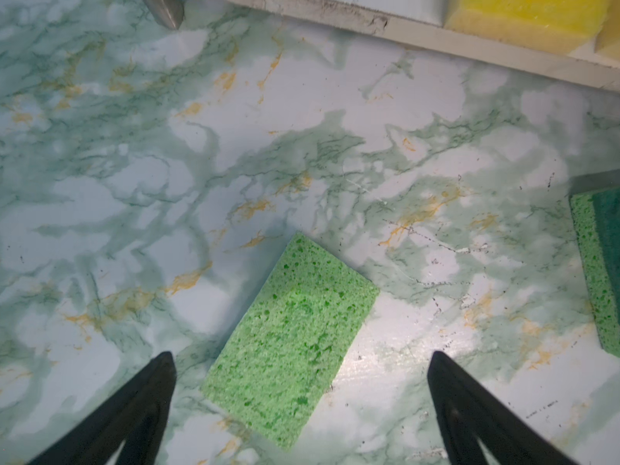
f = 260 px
In standard pixel coordinates, does the yellow sponge near (553, 26) have a smaller x-coordinate than the green sponge near (272, 372)? Format: JSON
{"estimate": "no"}

If you removed whichever of the yellow sponge near (553, 26) or the green sponge near (272, 372) is further left in the image, which would remain? Format: JSON
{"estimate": "the yellow sponge"}

